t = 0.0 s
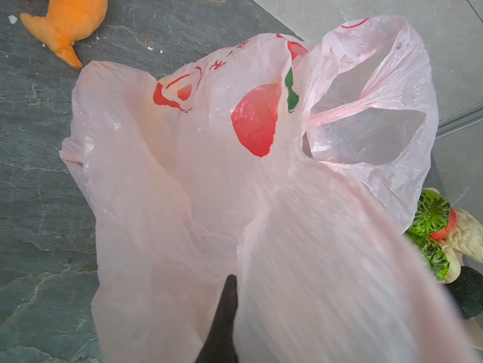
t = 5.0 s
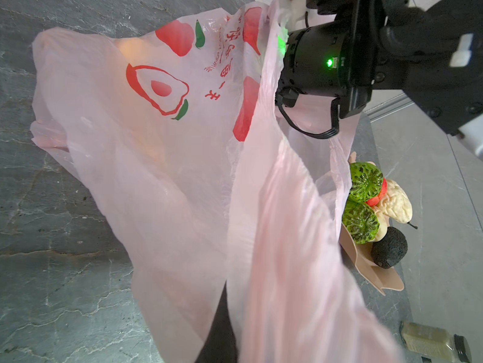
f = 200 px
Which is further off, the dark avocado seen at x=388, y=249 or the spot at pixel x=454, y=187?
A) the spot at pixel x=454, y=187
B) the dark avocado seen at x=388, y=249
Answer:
A) the spot at pixel x=454, y=187
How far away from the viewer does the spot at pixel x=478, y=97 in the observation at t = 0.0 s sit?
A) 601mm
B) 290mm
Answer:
A) 601mm
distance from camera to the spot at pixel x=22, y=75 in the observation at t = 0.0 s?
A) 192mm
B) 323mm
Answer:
A) 192mm
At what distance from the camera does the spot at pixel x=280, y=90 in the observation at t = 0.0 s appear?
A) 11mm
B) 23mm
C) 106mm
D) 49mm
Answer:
C) 106mm
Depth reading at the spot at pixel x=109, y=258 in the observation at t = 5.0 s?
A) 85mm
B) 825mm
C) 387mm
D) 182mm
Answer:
D) 182mm
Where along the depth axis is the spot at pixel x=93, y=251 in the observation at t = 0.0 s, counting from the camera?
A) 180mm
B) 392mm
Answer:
A) 180mm
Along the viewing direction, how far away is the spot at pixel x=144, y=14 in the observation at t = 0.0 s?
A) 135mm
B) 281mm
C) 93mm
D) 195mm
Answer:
B) 281mm
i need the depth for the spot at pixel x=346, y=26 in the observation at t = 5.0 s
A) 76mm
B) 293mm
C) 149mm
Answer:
C) 149mm
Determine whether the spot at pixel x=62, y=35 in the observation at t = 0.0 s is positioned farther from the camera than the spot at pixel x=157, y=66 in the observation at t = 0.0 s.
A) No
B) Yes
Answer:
A) No
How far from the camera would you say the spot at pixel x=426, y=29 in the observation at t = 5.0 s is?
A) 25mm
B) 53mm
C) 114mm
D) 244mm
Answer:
C) 114mm
